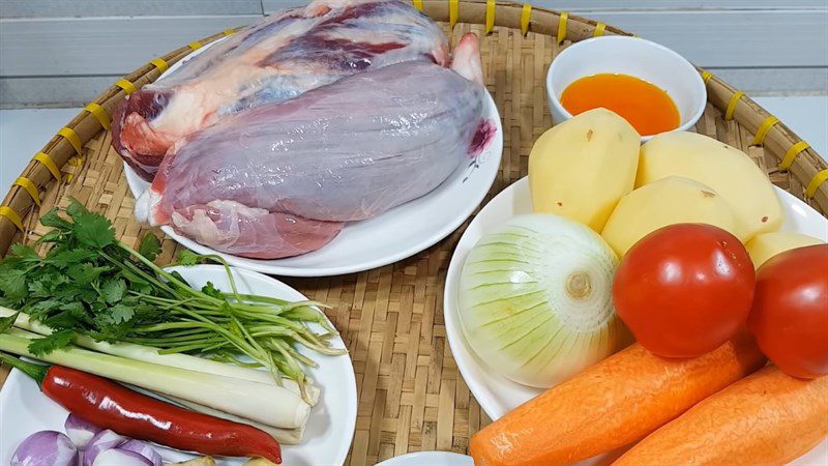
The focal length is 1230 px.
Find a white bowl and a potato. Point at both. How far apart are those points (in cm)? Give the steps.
White bowl: pixel (629, 64), depth ≈ 80.2 cm
Potato: pixel (715, 176), depth ≈ 65.4 cm
Gap across the image ≈ 8.2 cm
Depth gap = 80.2 − 65.4 = 14.8 cm
Distance = √(gap across the image² + depth gap²) = √(8.2² + 14.8²) = 16.9 cm
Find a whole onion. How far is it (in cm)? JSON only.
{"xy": [540, 300], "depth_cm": 60.2}
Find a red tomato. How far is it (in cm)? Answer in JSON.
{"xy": [684, 289], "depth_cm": 56.5}
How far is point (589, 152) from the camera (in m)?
0.650
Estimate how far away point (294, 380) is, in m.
0.648
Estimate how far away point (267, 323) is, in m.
0.663
